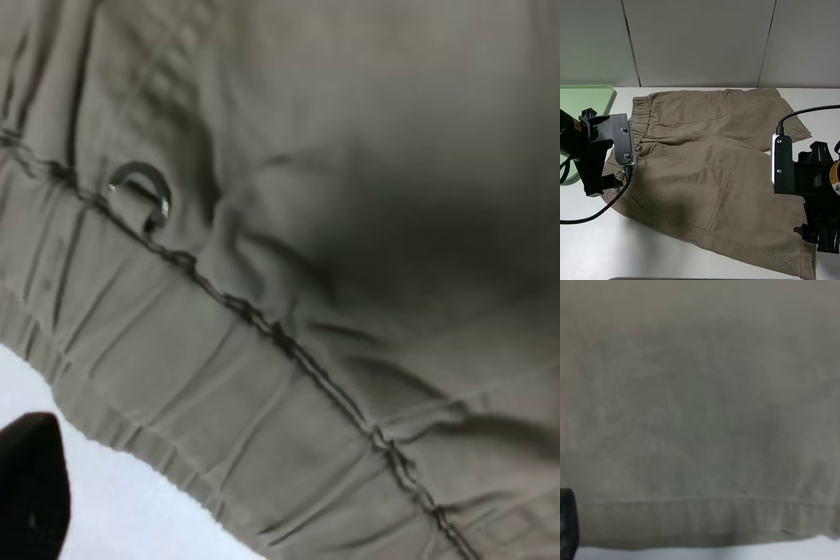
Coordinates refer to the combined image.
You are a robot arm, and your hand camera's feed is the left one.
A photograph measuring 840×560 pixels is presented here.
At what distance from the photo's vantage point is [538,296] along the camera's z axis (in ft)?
0.548

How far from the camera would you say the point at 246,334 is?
0.601 feet

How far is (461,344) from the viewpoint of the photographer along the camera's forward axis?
175 millimetres

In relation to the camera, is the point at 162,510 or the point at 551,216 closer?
the point at 551,216

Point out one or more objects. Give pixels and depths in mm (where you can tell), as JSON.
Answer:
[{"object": "gathered waistband", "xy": [162, 338], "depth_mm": 186}, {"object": "small metal ring", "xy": [143, 193]}]

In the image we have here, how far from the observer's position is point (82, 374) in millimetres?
202

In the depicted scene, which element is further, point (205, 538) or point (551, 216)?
point (205, 538)

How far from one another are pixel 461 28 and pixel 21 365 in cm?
15.8

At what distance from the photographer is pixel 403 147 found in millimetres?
175

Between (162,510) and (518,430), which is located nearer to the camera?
(518,430)

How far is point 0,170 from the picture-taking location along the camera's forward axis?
0.658 ft

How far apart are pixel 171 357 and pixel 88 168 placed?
0.054 metres

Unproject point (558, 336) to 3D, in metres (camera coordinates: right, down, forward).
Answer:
(0.066, 0.013, 0.167)

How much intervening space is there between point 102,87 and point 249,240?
0.056m

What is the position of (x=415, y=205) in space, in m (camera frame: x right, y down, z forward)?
(0.033, -0.018, 0.175)

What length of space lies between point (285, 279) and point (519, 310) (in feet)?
0.191

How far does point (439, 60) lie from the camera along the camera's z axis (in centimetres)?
17.1

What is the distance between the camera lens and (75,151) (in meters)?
0.190
